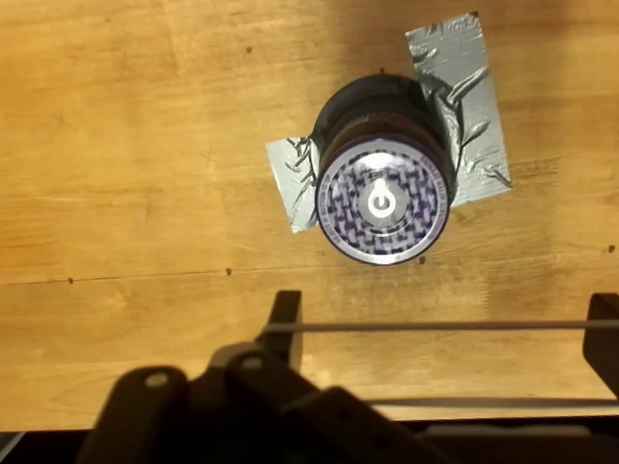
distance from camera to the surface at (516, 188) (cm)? 37.3 centimetres.
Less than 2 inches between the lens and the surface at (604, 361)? No.
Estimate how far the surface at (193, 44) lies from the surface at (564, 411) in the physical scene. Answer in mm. 403 millimetres.
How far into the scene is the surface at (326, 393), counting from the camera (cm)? 9.6 centimetres.
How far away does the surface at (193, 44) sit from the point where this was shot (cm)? 37.1 centimetres.
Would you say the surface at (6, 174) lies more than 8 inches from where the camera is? Yes.
